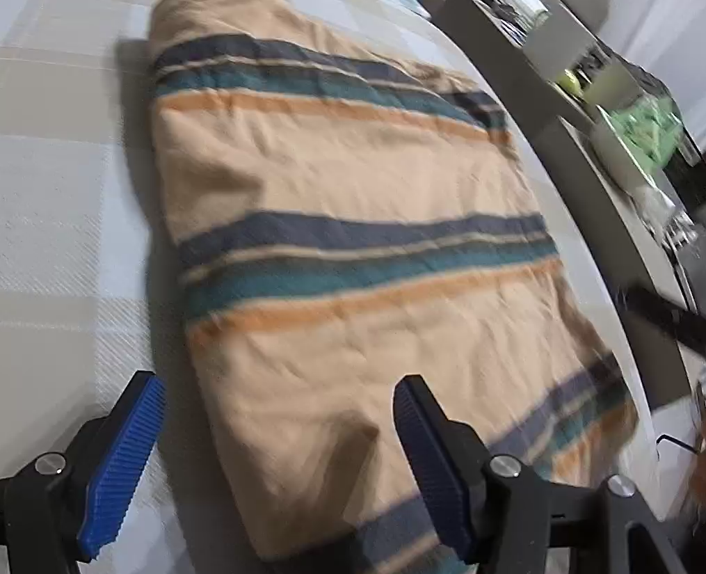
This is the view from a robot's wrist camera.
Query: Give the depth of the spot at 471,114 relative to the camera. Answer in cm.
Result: 33.2cm
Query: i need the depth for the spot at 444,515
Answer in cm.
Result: 8.2cm
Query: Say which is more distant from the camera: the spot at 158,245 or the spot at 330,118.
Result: the spot at 330,118
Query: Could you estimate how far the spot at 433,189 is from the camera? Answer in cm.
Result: 24.8cm
